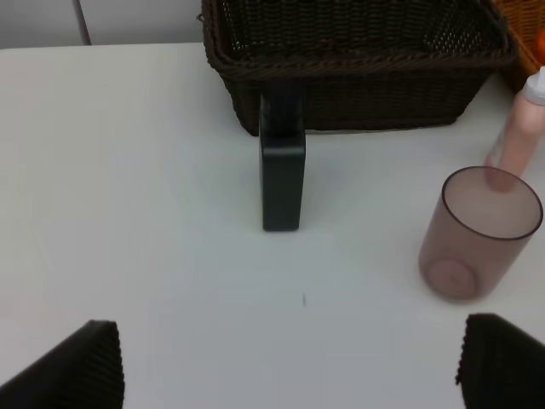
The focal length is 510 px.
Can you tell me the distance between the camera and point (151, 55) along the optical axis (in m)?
0.626

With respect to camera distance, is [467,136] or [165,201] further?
[467,136]

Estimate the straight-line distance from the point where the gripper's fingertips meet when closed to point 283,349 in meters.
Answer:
0.281

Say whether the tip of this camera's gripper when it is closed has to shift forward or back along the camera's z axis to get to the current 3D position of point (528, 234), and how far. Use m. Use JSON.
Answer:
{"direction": "forward", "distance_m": 0.222}

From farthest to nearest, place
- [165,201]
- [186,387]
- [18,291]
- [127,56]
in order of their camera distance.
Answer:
[127,56] > [165,201] > [18,291] > [186,387]

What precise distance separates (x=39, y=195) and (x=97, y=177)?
0.174 ft

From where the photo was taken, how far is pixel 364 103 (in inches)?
20.06

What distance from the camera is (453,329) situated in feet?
1.349

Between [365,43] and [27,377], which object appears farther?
[365,43]

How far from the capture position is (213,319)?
1.338 feet

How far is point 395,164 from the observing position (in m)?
0.525

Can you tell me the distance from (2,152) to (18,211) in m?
0.083

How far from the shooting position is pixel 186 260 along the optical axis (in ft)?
1.453

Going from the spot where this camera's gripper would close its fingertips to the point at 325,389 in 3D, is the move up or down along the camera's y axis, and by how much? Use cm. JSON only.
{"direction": "down", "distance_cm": 10.1}

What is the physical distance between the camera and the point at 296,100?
1.249 ft

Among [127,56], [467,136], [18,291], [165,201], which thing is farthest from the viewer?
[127,56]

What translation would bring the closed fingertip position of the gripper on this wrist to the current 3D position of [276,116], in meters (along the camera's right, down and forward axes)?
(-0.004, -0.098, 0.260)

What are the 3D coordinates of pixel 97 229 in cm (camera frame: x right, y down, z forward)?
(-15.9, 1.9, 45.9)

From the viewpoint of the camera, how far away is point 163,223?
0.466 m

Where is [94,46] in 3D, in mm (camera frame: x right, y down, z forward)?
(-223, -196, 633)

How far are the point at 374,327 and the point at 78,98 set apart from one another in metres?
0.398

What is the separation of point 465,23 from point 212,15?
0.273 m

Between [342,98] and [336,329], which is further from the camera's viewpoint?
[342,98]

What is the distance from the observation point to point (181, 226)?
466mm

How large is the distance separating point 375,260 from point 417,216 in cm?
6.8

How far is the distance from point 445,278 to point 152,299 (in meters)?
0.233

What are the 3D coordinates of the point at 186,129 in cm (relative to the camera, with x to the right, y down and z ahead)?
(-9.6, -8.2, 54.6)
